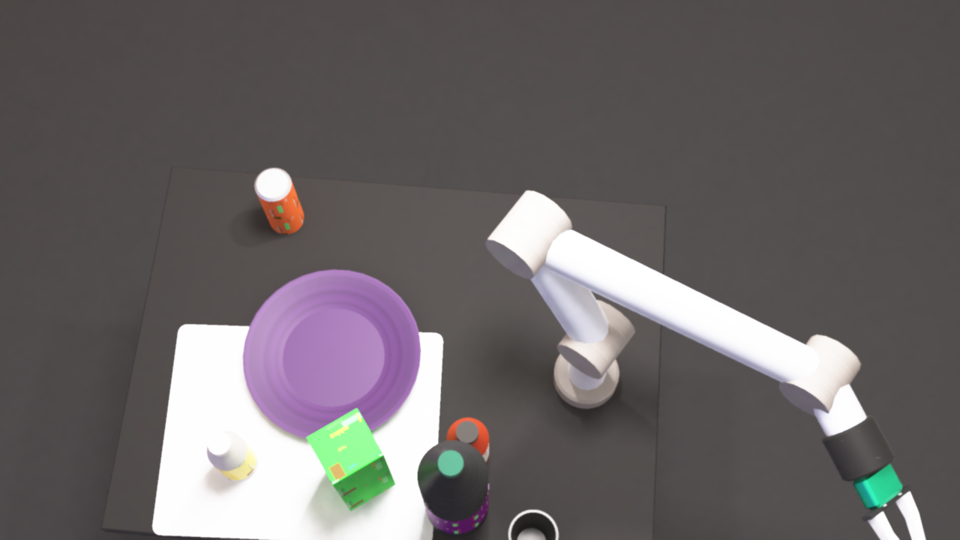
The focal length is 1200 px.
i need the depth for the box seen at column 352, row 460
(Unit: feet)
4.9
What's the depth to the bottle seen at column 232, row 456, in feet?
5.3
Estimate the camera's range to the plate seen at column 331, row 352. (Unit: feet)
5.8
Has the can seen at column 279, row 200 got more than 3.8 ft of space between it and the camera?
Yep.
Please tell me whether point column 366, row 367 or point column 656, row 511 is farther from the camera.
point column 656, row 511
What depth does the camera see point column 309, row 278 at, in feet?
5.9
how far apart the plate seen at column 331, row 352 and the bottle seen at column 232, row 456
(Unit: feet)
0.8
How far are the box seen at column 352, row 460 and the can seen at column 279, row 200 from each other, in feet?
1.4
